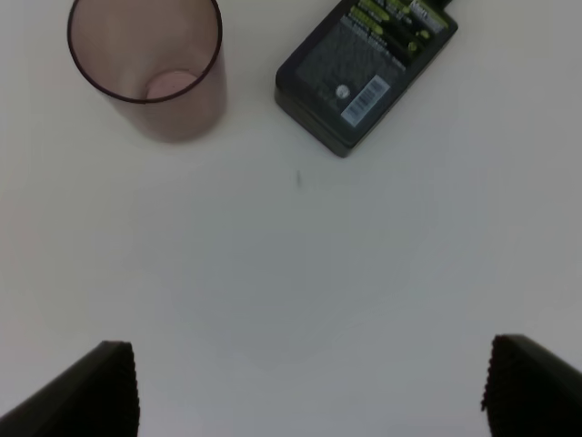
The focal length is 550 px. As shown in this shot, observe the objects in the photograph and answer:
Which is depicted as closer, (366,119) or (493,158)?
(366,119)

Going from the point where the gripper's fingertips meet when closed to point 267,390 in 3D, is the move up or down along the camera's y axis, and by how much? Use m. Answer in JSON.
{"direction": "down", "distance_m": 0.071}

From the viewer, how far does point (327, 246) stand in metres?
0.346

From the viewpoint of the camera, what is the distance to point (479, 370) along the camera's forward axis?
343 millimetres

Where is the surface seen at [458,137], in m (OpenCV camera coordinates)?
(0.107, -0.055, 0.364)

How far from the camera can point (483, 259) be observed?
352 millimetres

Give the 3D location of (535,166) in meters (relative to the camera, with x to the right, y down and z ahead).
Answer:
(0.157, -0.036, 0.364)

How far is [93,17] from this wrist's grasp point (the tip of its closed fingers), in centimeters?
20.9

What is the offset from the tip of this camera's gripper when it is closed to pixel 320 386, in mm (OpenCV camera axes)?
(12, 70, 211)

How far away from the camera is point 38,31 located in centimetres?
35.4

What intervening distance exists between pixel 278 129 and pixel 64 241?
14.8cm

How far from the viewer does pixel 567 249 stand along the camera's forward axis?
358 mm

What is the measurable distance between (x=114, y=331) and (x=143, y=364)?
26 millimetres

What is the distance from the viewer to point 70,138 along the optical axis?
1.129 feet

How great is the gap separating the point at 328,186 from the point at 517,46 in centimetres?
16.3

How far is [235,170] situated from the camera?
349mm

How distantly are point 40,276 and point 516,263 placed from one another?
29.3 cm

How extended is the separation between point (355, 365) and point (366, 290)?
0.150ft

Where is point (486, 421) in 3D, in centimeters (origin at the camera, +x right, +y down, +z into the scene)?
(11.7, 12.3, 34.1)

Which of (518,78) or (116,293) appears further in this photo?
(518,78)

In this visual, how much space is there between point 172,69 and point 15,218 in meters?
0.132

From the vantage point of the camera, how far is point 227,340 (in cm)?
33.4

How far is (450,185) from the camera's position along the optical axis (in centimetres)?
35.8

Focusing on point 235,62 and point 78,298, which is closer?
point 78,298

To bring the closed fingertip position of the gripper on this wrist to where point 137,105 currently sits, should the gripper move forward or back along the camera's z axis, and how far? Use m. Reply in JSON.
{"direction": "forward", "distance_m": 0.128}
